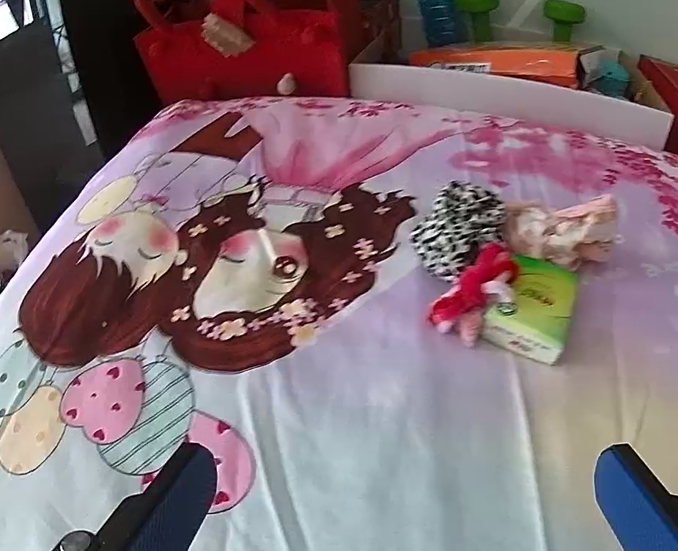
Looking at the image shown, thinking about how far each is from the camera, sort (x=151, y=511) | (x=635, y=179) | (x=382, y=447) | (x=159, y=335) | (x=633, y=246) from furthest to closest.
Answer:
(x=635, y=179)
(x=633, y=246)
(x=159, y=335)
(x=382, y=447)
(x=151, y=511)

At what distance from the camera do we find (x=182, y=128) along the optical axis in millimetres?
466

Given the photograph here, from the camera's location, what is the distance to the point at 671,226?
0.319 metres

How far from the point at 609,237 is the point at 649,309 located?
62 mm

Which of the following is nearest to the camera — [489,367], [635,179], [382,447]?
[382,447]

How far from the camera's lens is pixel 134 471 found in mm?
213

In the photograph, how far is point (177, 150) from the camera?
425 millimetres

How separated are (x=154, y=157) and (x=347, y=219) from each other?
0.217 m

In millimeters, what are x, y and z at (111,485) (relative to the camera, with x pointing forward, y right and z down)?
(207, -130, 110)

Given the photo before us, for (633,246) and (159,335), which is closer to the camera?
(159,335)

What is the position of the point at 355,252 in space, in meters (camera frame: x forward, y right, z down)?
(0.315, 0.011, -0.016)

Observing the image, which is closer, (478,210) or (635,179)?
(478,210)

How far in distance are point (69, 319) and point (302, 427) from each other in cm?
19.6

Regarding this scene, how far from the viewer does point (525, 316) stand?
234mm

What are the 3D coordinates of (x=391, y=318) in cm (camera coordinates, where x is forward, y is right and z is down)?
(26.9, 3.1, 2.6)

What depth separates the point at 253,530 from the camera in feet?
0.618

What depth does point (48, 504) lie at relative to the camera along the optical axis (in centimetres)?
19.6

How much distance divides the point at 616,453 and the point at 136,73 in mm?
695

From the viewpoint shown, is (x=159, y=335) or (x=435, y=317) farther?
(x=159, y=335)

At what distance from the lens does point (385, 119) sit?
0.469m

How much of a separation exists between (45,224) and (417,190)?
2.676 ft

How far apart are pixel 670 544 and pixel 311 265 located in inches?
10.73

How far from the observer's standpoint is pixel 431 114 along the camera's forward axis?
47.3 centimetres
